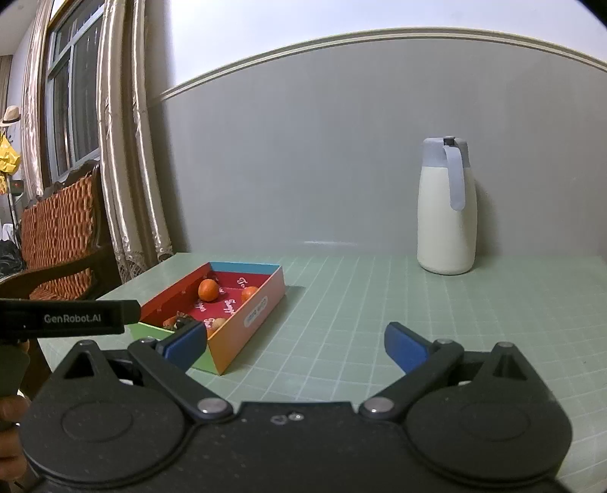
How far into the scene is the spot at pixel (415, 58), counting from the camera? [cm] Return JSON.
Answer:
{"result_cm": 49.9}
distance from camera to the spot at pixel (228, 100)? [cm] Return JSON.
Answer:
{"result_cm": 71.1}
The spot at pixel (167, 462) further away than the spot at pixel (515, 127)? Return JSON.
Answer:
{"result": false}
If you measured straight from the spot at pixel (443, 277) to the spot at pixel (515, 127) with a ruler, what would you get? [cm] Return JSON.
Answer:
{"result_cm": 41.1}
